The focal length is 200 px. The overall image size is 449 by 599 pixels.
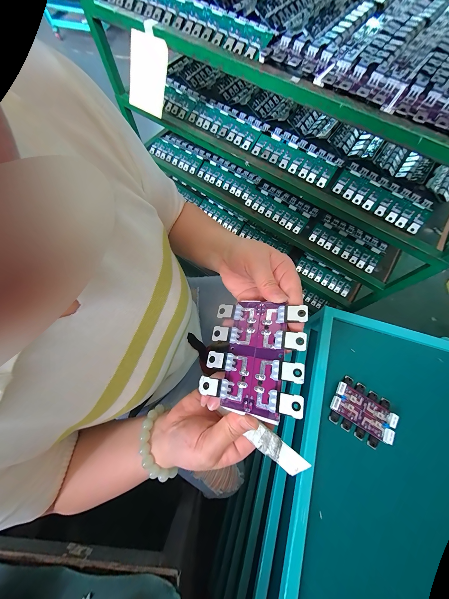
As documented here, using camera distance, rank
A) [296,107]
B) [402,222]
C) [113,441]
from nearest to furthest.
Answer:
[113,441] → [402,222] → [296,107]

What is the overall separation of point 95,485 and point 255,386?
0.25 metres

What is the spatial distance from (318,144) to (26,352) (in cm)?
62.4

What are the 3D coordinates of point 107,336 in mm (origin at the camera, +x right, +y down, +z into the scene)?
(-121, 38, 208)

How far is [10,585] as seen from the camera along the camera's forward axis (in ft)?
0.92

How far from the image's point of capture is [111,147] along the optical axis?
0.19 m

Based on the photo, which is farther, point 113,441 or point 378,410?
point 378,410

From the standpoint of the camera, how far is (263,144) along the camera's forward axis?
1.471 feet

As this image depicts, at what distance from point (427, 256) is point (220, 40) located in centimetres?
52.5

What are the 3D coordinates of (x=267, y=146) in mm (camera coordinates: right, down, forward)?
(95, -337, 447)

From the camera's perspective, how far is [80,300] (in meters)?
0.19

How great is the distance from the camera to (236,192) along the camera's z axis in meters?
0.60

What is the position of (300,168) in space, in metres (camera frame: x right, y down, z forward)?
(0.162, -0.281, 0.433)

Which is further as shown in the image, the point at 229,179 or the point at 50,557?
the point at 229,179

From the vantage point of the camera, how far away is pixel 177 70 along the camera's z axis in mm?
554

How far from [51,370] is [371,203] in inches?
21.88

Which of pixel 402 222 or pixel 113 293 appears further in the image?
pixel 402 222

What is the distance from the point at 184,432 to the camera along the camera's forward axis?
19.4cm

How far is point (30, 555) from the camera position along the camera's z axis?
309 millimetres

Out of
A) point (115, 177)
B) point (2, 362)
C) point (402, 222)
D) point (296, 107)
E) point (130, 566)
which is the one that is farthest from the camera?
point (296, 107)

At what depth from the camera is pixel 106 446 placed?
250 mm

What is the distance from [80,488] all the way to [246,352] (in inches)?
10.95

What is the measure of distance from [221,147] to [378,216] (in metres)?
0.36
